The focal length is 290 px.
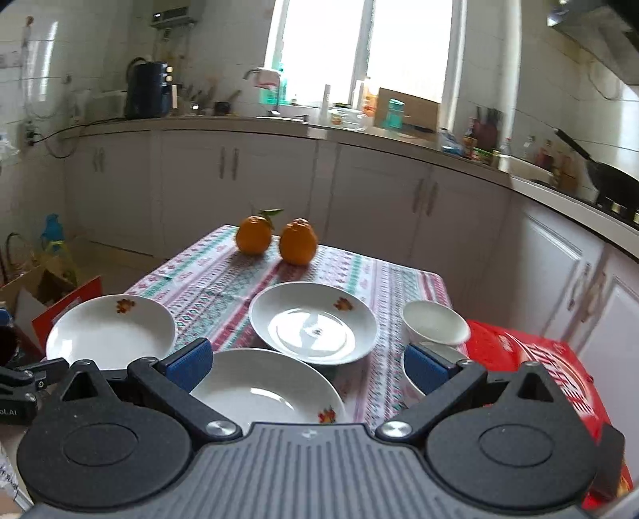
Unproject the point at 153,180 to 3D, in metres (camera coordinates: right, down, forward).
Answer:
(-0.776, -0.466, 1.288)

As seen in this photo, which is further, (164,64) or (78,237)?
(78,237)

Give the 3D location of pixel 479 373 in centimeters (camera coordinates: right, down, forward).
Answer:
(5.3, 3.1, 7.8)

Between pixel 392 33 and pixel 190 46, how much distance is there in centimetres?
124.2

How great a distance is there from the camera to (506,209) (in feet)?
3.471

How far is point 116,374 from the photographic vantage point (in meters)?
0.078

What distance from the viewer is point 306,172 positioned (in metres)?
1.172

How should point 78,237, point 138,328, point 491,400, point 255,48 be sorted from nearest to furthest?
point 491,400, point 138,328, point 255,48, point 78,237

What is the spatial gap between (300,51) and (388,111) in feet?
2.204

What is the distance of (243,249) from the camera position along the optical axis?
24.13 inches

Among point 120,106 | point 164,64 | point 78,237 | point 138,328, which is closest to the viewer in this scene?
point 138,328

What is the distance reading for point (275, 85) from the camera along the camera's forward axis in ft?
4.341

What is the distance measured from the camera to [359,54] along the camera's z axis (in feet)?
4.501

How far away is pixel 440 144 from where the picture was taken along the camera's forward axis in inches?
54.03

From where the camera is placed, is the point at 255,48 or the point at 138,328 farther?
the point at 255,48

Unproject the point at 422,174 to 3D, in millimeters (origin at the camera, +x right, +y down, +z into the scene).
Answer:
(452, -399, 1087)

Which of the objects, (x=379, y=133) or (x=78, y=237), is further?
(x=78, y=237)

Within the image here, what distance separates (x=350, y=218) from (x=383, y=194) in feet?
0.568

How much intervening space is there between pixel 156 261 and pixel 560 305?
1791 millimetres

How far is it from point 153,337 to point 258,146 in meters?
1.009

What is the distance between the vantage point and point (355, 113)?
45.66 inches

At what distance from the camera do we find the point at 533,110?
1013 mm

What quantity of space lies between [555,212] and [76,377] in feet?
3.605
